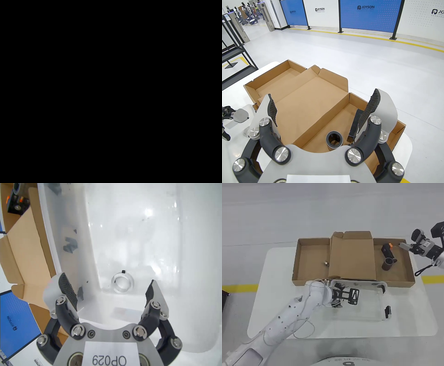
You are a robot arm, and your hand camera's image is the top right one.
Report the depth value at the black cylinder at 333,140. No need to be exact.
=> around 1 ft
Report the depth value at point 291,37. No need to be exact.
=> around 10 ft
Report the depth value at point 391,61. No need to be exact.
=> around 6 ft
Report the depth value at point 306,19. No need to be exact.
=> around 10 ft
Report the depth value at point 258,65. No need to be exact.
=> around 7 ft
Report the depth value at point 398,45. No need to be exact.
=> around 7 ft
